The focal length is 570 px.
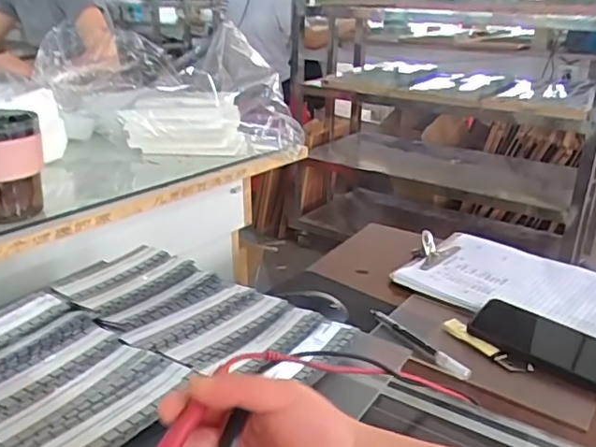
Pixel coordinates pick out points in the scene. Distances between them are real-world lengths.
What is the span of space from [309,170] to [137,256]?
183.3 centimetres

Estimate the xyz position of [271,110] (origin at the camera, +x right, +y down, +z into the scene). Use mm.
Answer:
(-42, -181, 917)

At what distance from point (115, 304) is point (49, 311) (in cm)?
6.1

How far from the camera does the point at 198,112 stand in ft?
2.795

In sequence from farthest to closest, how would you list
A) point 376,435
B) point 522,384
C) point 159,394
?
point 522,384 > point 159,394 > point 376,435

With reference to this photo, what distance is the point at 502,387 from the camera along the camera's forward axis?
2.055ft

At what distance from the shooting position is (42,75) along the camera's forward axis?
898 mm

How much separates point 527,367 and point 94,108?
0.762 m

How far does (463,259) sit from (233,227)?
1.313 feet

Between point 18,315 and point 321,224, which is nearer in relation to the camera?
point 18,315

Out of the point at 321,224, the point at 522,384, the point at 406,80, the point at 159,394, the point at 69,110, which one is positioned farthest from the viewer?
the point at 321,224

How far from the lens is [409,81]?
2.299m

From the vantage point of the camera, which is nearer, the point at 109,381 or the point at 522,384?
the point at 109,381

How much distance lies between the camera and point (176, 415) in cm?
29.7

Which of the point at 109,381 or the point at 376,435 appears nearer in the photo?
the point at 376,435

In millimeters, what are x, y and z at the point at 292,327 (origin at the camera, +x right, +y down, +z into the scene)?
(-5, 97, 531)

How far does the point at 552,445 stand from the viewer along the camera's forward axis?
43.1cm

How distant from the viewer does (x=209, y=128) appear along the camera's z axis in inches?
34.24

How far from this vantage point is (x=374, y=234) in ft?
3.497

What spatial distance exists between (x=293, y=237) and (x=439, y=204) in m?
0.756

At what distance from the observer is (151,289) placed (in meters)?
0.598

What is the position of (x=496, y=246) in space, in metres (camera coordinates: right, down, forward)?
(0.338, 0.039, 0.973)

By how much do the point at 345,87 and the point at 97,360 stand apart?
6.453 feet
